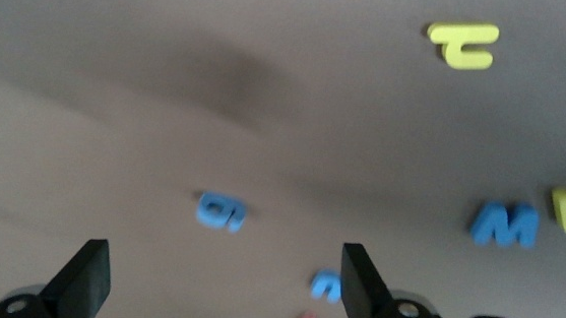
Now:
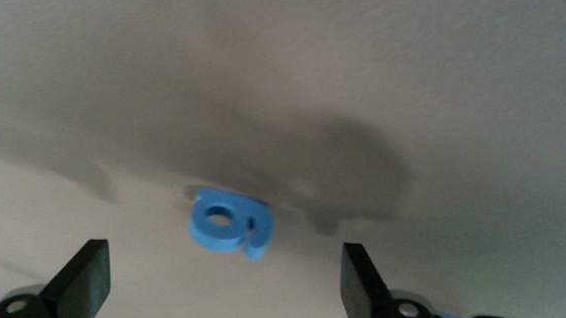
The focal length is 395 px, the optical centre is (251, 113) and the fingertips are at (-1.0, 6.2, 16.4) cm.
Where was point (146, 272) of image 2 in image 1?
[151, 246]
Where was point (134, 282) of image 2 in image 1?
[138, 255]
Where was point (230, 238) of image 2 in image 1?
[219, 220]
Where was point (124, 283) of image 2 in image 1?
[129, 256]
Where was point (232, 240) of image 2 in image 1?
[221, 221]
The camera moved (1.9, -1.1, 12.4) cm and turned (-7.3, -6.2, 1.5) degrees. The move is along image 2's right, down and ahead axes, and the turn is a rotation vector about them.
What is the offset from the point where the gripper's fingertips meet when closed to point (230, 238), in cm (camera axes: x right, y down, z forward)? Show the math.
Same point in image 1: (219, 220)
Lens distortion: small
Corrected for the turn = (219, 220) rotated by (7.3, 6.2, -1.5) degrees = (264, 167)
Disparity in y = 167 − 238 = -71 px
Pixels from centre = 167 − 113 = 54 px
Depth = (focal length × move down − pixels from centre × move ahead) / disparity = (395 × (-1.1) − 54 × 12.4) / (-71) = (-434.5 − 669.6) / (-71) = -1104.1 / (-71) = 15.6 cm
Right of the camera = (x − centre x) × depth / focal length = (230 − 251) × 15.6 / 395 = -0.8 cm
Down from the camera = (y − centre y) × depth / focal length = (238 − 113) × 15.6 / 395 = 4.9 cm
Offset = (right, down, depth) − fingertips = (-0.8, 4.9, 15.6) − (-1.0, 6.2, 16.4) = (0.2, -1.3, -0.8) cm
Between the fingers? maybe
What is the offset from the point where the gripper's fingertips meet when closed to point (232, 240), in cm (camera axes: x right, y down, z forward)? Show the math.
Same point in image 1: (221, 221)
Lens distortion: small
Corrected for the turn = (221, 221) rotated by (7.3, 6.2, -1.5) degrees = (266, 168)
Disparity in y = 168 − 240 = -72 px
Pixels from centre = 168 − 113 = 55 px
Depth = (focal length × move down − pixels from centre × move ahead) / disparity = (395 × (-1.1) − 55 × 12.4) / (-72) = (-434.5 − 682) / (-72) = -1116.5 / (-72) = 15.5 cm
Right of the camera = (x − centre x) × depth / focal length = (232 − 251) × 15.5 / 395 = -0.7 cm
Down from the camera = (y − centre y) × depth / focal length = (240 − 113) × 15.5 / 395 = 5.0 cm
Offset = (right, down, depth) − fingertips = (-0.7, 5.0, 15.5) − (-1.0, 6.2, 16.4) = (0.3, -1.2, -0.9) cm
Between the fingers? maybe
